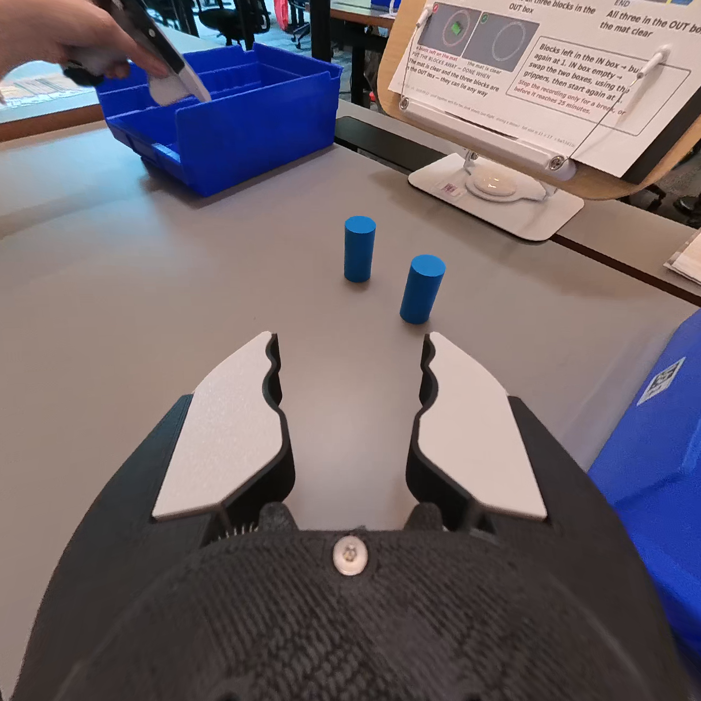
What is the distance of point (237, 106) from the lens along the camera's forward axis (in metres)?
0.365

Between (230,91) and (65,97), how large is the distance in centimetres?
33.2

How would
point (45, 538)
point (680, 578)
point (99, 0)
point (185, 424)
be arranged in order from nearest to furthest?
point (185, 424) < point (680, 578) < point (45, 538) < point (99, 0)

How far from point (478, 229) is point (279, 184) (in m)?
0.294

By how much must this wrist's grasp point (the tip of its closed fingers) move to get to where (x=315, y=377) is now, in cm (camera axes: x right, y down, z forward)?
(-3.0, 3.1, 10.8)

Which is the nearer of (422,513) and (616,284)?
(422,513)

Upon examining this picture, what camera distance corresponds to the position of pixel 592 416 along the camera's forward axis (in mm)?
240

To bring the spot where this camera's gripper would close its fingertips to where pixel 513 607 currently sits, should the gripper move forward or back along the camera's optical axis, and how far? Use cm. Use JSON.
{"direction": "back", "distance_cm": 10.1}

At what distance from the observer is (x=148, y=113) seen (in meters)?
0.455

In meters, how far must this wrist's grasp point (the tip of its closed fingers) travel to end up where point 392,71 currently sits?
0.412

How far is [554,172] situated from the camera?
281 millimetres

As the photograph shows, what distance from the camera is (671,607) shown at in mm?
140

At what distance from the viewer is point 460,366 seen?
103 mm

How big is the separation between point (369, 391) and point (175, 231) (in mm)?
320

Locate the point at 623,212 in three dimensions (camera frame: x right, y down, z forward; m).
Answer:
(0.395, -0.200, 0.426)

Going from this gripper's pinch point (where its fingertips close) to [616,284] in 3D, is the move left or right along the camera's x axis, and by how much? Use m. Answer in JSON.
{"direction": "right", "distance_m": 0.302}

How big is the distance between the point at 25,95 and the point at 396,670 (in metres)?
0.966

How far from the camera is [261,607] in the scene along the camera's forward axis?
0.044 m

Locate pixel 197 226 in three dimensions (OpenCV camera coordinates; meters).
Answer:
(-0.193, -0.156, 0.372)

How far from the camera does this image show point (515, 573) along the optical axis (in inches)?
1.88

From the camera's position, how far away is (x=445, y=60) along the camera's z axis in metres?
0.326

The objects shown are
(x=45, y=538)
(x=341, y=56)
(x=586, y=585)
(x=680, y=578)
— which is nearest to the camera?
(x=586, y=585)

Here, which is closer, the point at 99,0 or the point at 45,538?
the point at 45,538

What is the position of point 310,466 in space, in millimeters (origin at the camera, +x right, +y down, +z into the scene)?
(-29, 83, 210)

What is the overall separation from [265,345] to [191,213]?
37.4 centimetres

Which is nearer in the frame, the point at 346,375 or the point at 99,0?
the point at 346,375

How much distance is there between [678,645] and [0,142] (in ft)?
3.165
